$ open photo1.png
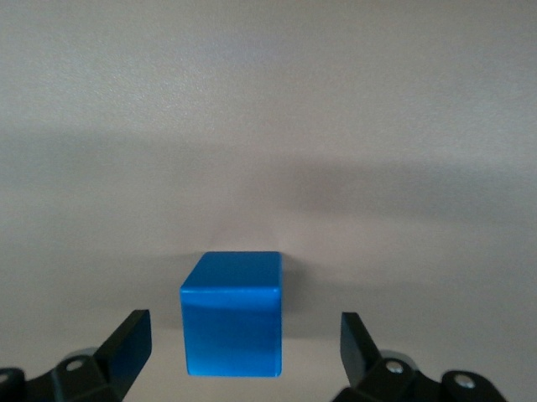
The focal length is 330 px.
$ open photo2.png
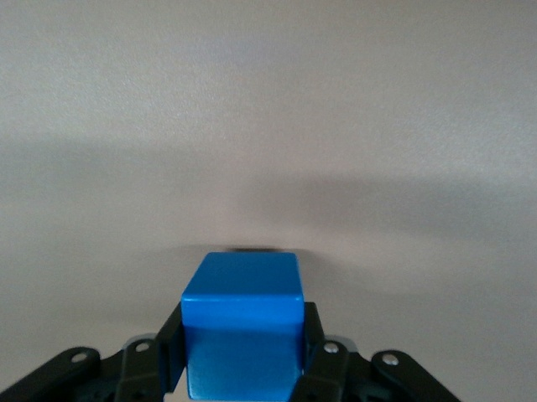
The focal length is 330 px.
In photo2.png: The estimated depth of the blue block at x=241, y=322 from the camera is 13 cm.
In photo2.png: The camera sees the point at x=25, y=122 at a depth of 18 cm.
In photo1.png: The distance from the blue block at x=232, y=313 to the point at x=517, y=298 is 18 cm.
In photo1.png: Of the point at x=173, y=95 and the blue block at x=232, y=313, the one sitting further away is the point at x=173, y=95.
